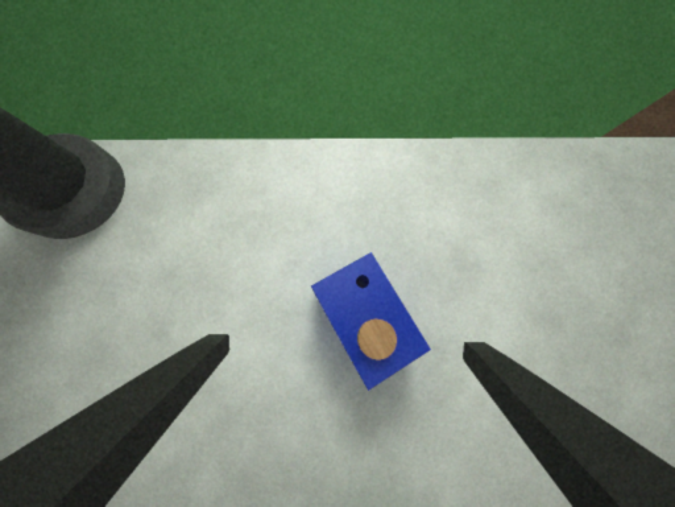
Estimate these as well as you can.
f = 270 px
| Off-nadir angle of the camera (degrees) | 14 |
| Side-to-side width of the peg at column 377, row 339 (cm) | 2.3 |
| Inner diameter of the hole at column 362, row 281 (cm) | 0.9 |
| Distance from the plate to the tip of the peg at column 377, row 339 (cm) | 0.6 |
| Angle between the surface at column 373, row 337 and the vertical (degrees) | 90 |
